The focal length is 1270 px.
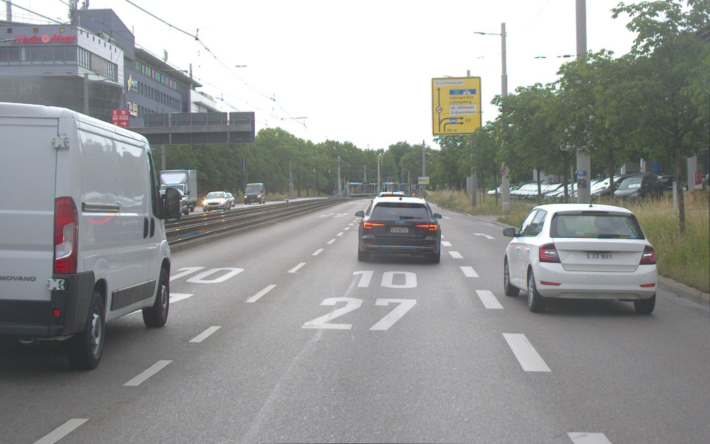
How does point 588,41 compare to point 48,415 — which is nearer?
point 48,415

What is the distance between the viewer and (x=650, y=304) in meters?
15.9

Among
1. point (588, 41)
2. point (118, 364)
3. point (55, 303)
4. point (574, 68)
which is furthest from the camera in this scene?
point (588, 41)

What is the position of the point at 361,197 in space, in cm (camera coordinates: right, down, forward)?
(18, -41, 2619)

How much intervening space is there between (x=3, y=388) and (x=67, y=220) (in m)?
1.43

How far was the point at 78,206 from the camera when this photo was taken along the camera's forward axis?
9.77 m

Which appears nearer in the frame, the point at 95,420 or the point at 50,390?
the point at 95,420

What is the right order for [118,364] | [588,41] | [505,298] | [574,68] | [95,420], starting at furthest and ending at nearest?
[588,41]
[574,68]
[505,298]
[118,364]
[95,420]

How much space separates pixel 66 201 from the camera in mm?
9407

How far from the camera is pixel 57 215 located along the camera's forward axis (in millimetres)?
9382

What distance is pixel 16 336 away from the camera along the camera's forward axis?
367 inches

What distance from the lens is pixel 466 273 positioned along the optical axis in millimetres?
24022

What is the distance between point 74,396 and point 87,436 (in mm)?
1293

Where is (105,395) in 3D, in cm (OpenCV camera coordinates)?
(-188, 134, 962)

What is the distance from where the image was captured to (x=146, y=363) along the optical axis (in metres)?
11.5

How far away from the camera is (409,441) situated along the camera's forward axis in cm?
827

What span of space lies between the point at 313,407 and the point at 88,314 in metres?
2.07

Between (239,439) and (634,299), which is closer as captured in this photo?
(239,439)

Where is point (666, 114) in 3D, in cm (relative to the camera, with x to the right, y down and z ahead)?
(687, -223, 2773)

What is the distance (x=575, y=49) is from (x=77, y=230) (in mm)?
35449

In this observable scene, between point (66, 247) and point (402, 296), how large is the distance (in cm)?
1008

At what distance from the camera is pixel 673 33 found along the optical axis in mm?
27963

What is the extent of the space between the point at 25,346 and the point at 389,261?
1832 centimetres
